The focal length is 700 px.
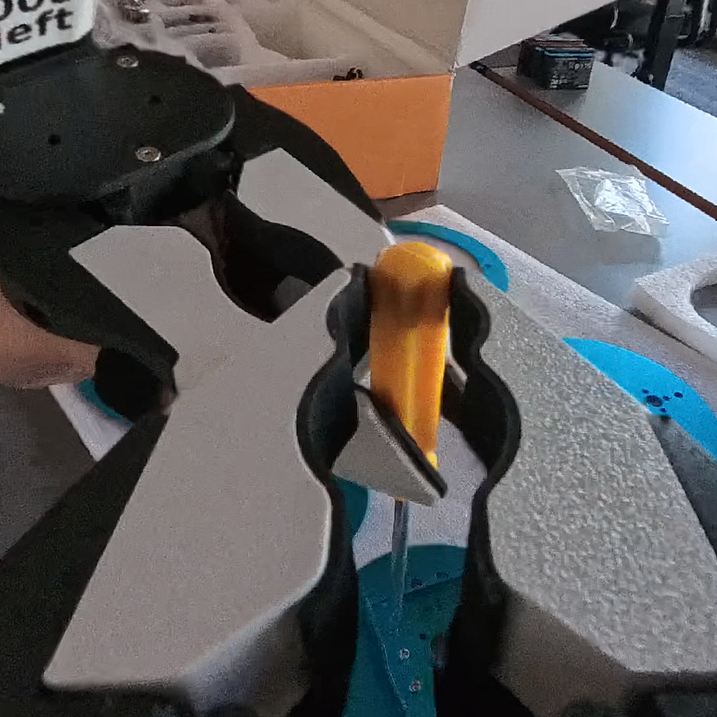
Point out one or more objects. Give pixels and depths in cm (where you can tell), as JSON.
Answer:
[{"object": "orange screwdriver", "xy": [410, 343], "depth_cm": 14.3}, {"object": "clear plastic bag", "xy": [610, 201]}, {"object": "thin metal shaft", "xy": [400, 552], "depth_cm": 20.3}]

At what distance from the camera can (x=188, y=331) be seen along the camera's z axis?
160 mm

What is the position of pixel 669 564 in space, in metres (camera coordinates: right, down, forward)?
(0.033, 0.022, 0.072)

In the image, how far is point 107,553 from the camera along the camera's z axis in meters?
0.08

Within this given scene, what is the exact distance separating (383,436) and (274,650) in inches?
3.33

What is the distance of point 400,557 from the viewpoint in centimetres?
20.4

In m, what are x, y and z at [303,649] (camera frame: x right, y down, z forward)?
(-0.005, 0.029, 0.072)

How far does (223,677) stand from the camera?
67mm

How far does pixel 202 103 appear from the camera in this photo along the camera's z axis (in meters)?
0.20

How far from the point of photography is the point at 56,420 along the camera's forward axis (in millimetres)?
312

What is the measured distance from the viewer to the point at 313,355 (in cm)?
10.8

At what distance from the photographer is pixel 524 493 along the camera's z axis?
82 millimetres
